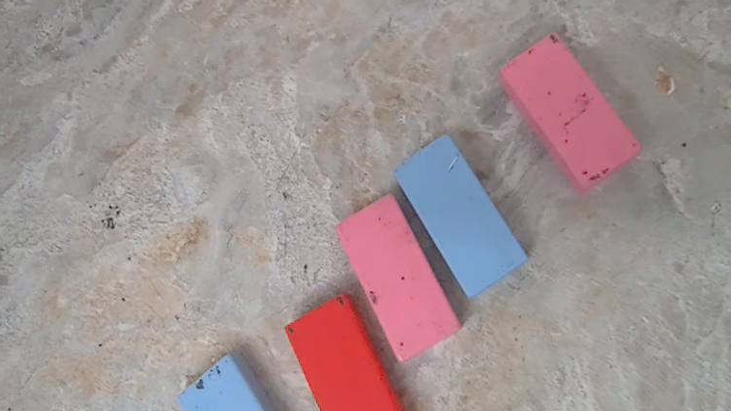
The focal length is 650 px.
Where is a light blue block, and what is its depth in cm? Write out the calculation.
Pixel: (472, 235)
Edge pixels: (417, 153), (500, 280)
Size in the image = sqrt((500 - 417)^2 + (280 - 153)^2) = 152 px
Real size ≈ 6.0 cm
Depth = focal length * real size / size in the image = 650 * 6.0 / 152 = 25.7 cm
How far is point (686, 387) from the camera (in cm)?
25.5
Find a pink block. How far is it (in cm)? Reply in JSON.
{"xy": [414, 311], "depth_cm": 26.7}
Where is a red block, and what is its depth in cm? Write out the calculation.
Pixel: (330, 339)
Edge pixels: (316, 398), (382, 367)
Size in the image = sqrt((382 - 316)^2 + (398 - 367)^2) = 73 px
Real size ≈ 3.0 cm
Depth = focal length * real size / size in the image = 650 * 3.0 / 73 = 26.7 cm
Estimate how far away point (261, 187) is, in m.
0.30
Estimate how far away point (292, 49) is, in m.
0.32
